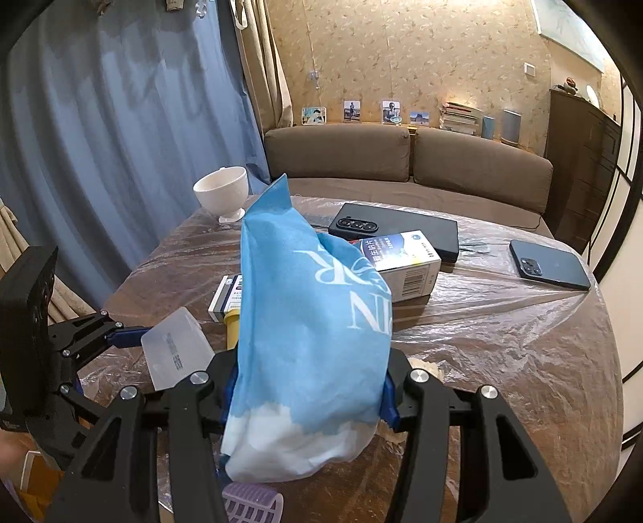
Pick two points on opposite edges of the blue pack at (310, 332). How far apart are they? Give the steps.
Physical size: about 5.6 cm
Edge pixels: (239, 326), (390, 340)
Size in the image = sqrt((390 - 239)^2 + (340 - 326)^2) = 152 px
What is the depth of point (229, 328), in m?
0.202
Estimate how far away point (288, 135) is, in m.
1.409
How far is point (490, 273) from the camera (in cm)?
22.3
